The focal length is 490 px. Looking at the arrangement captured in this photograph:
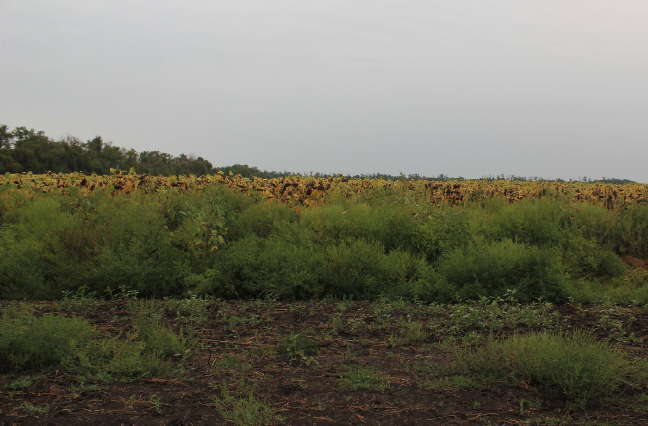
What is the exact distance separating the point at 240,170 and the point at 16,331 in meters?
24.8

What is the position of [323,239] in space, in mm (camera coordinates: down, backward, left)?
(471, -8742, 12)

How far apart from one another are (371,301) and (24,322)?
4.46m

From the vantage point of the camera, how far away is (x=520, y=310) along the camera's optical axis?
6.08 m

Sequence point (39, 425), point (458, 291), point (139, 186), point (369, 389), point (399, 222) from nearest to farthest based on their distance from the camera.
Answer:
point (39, 425) → point (369, 389) → point (458, 291) → point (399, 222) → point (139, 186)

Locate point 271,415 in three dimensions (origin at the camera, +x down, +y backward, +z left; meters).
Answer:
(1.42, -3.47, 0.37)

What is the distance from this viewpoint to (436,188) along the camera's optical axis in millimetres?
12461

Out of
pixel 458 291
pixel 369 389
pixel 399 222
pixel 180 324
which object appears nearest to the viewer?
pixel 369 389

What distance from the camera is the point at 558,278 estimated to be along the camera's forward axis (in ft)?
24.5

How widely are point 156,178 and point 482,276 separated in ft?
33.8

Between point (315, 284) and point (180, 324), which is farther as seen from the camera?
point (315, 284)

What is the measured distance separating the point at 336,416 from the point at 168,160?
30854 millimetres

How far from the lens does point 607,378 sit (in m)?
3.85

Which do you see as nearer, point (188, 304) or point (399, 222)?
point (188, 304)

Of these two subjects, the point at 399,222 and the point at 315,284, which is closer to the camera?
the point at 315,284

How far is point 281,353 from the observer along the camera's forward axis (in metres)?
4.85

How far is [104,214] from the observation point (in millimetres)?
9344

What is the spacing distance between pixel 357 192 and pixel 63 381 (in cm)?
873

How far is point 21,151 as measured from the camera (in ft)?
89.5

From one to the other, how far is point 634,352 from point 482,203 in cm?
709

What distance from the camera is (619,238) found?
1030 centimetres

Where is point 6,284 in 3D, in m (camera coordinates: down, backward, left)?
(1.16, -7.99, 5.13)

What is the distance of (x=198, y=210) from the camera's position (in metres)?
9.29
